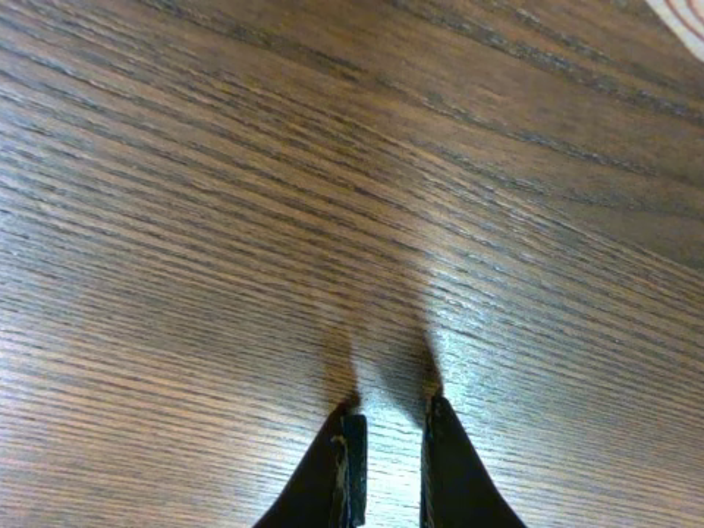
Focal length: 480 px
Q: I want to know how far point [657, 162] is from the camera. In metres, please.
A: Depth: 0.072 m.
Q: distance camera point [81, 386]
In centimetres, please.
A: I'd estimate 8.8 cm.
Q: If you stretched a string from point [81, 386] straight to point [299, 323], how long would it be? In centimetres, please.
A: About 4.2 cm.
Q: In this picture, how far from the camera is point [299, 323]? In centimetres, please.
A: That's 8.4 cm.
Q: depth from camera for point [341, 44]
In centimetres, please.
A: About 6.1 cm.
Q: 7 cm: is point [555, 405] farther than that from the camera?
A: yes
